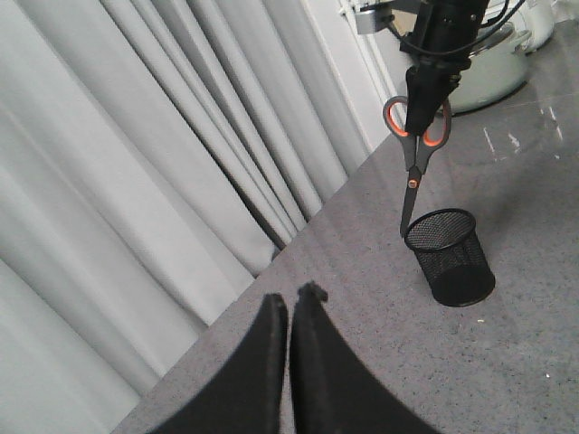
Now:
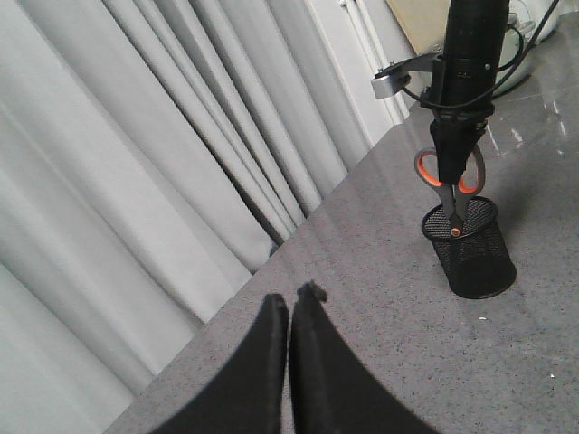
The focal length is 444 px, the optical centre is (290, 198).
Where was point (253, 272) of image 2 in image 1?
[256, 276]
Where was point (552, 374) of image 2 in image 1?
[548, 374]
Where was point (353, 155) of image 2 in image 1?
[353, 160]
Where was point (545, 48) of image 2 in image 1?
[541, 55]
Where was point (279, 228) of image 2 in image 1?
[280, 232]
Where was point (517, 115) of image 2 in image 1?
[513, 121]
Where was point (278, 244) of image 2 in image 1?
[279, 248]
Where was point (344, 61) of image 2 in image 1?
[344, 67]
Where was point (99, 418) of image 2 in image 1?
[106, 418]
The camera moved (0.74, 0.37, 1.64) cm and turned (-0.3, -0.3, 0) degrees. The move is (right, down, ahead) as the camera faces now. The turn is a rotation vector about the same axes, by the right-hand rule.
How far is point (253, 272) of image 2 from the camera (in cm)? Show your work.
Match in image 1: (256, 276)
Lens distortion: small
With the camera's turn undone = (256, 276) rotated by (0.3, 0.3, 0) degrees = (258, 274)
Disparity in x = 258 − 253 = 5 px, too small to triangulate
Depth by eye ≈ 89.1 cm
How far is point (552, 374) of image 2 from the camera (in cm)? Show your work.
Match in image 1: (548, 374)
Lens distortion: small
With the camera's turn undone = (548, 374) rotated by (0.3, 0.3, 0) degrees = (551, 372)
Disparity in y = 372 − 374 = -2 px, too small to triangulate
Depth by eye ≈ 42.2 cm
